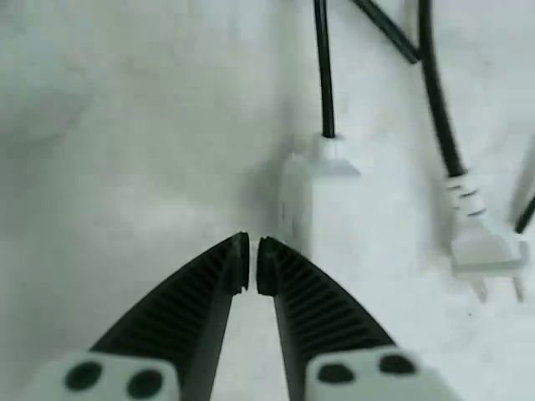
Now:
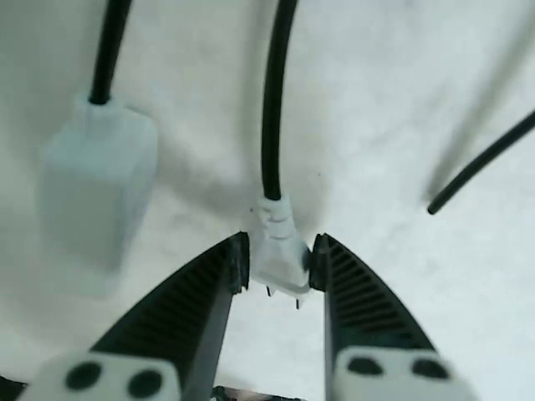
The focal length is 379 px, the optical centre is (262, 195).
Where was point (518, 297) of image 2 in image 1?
out of view
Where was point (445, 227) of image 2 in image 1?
[532, 251]
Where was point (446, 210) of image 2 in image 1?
[531, 232]
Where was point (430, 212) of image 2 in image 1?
[519, 232]
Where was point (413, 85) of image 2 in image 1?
[487, 121]
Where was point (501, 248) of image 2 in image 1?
out of view
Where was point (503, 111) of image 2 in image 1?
out of view
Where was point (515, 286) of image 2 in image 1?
out of view
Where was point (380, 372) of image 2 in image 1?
on the gripper
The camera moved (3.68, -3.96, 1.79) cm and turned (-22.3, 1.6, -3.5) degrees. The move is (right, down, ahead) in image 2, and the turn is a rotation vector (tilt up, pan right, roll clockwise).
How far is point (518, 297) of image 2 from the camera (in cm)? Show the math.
In image 1: out of view, so can't triangulate
Depth by eye ≈ 14.7 cm
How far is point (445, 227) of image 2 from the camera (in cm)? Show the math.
In image 1: (532, 251)
Lens distortion: small
With the camera's turn undone = (532, 251) rotated by (22.3, -1.6, 3.5) degrees = (520, 118)
Disparity in y = 118 - 227 = -109 px
Pixels from centre = 118 - 195 = -77 px
Depth = (focal length * move down - pixels from centre * move ahead) / disparity = (379 * (-3.96) - (-77) * 1.79) / (-109) = (-1500.84 - (-137.83)) / (-109) = -1363.01 / (-109) = 12.5 cm
